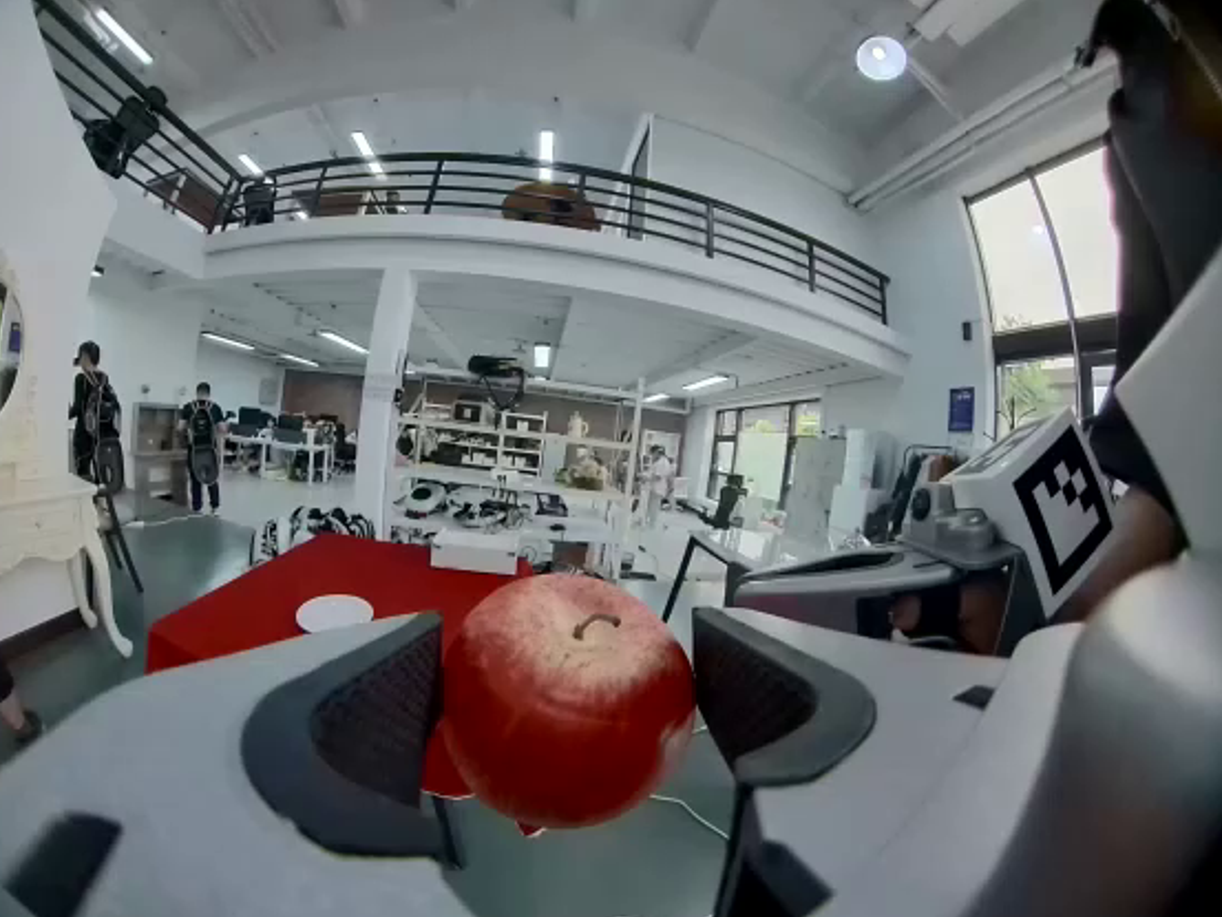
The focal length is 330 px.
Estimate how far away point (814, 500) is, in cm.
380.5
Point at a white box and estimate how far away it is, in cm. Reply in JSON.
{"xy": [467, 551], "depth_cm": 90.5}
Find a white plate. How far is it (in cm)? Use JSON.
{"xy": [319, 615], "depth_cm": 54.5}
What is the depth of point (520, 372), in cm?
254.9
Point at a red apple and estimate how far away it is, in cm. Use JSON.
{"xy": [555, 717], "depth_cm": 6.0}
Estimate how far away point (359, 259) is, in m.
2.328
